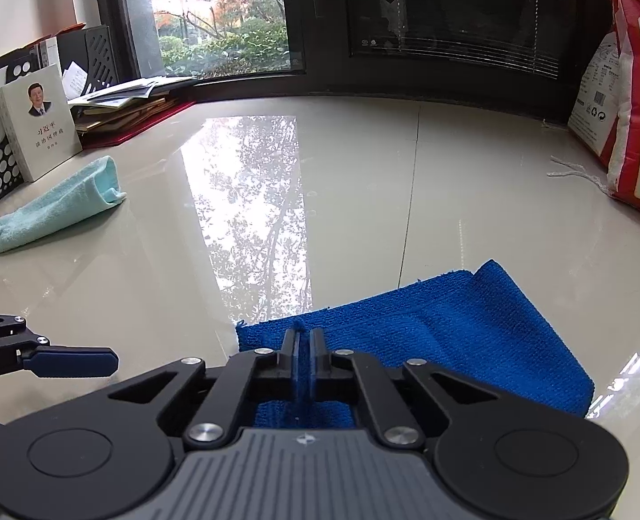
- Could you estimate how far the light teal towel at <47, 210> is from the camera? A rough figure will do. Reply in plain English.
- The z-distance from the camera to the light teal towel at <47, 210> is 30 cm.
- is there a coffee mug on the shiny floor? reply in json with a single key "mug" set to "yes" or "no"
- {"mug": "no"}
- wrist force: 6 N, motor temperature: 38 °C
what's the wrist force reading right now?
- 6 N
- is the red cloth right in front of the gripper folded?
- that cloth is blue, not red
- From the viewpoint of this shot, is the spot at <275, 293> under 30 cm away? Write 1 for yes and 0 for no.
- 1
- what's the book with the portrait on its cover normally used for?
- reading
